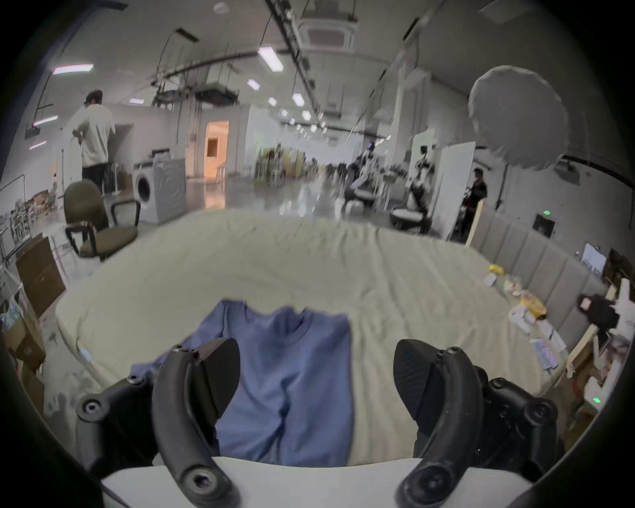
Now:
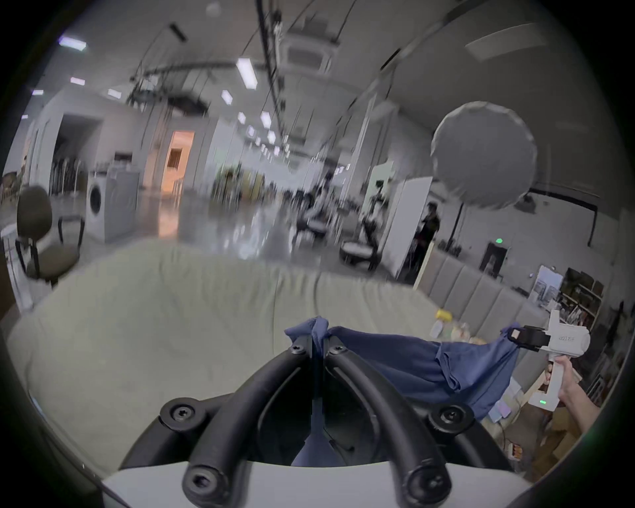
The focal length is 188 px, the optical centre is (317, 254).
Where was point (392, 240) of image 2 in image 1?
[440, 206]
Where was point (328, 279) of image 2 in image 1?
[387, 232]
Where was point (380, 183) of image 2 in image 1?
[424, 148]
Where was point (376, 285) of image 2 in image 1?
[431, 239]
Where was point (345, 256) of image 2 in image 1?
[395, 222]
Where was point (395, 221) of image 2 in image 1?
[442, 187]
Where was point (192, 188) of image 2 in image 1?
[235, 171]
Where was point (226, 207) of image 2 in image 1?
[272, 185]
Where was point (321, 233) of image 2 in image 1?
[370, 201]
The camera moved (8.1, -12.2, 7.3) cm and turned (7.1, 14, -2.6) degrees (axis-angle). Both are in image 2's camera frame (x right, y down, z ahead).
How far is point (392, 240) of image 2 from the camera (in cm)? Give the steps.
Same point in image 1: (440, 206)
Lens distortion: too large to triangulate
Depth by eye ~ 347.9 cm
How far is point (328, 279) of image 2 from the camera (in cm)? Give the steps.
Same point in image 1: (387, 232)
Lens distortion: small
Corrected for the turn = (387, 232) rotated by (-7.1, -14, 2.6) degrees = (338, 258)
Disparity in y = 258 - 279 = -21 px
Pixels from centre = 258 - 254 = 4 px
Depth = (focal length * move down - pixels from centre * move ahead) / disparity = (188 * (-12.2) - 4 * 7.3) / (-21) = (-2293.6 - 29.2) / (-21) = -2322.8 / (-21) = 110.6 cm
